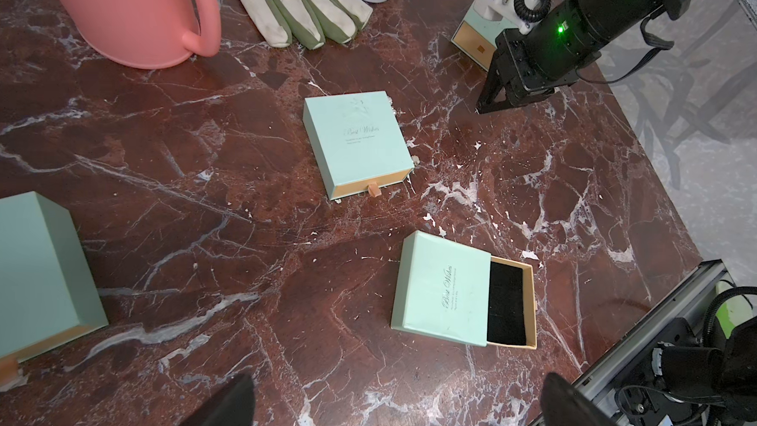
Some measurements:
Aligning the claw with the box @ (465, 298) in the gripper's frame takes 7.0 centimeters right and 10.4 centimeters down.
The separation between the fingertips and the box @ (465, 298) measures 20.9 centimeters.
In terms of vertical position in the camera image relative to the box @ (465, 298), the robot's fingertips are further down.
